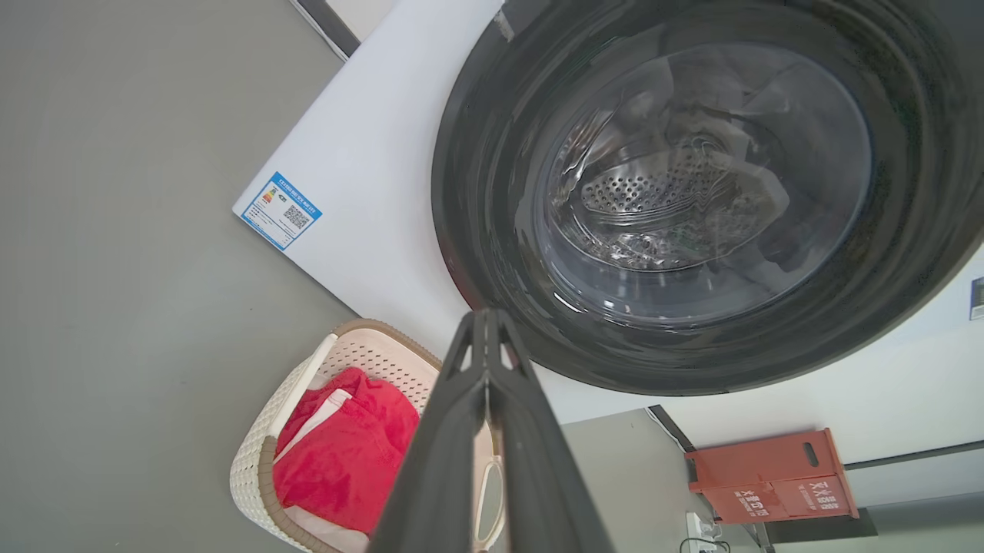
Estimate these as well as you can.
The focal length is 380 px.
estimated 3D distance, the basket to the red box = 1.271m.
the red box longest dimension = 0.399m.
